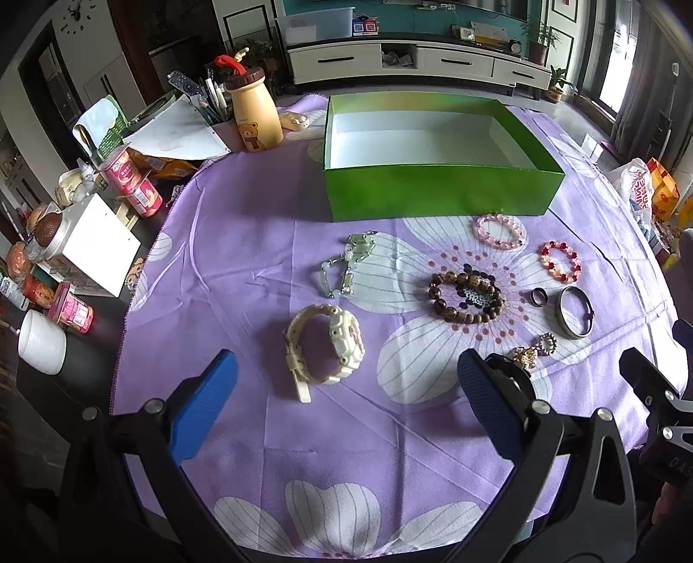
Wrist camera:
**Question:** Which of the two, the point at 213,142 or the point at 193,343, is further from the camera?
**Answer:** the point at 213,142

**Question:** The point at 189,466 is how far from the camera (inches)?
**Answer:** 6.4in

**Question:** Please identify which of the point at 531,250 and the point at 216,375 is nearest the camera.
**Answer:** the point at 216,375

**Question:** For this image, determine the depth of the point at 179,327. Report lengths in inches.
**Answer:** 9.4in

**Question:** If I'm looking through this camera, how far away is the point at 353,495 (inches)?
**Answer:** 5.9in

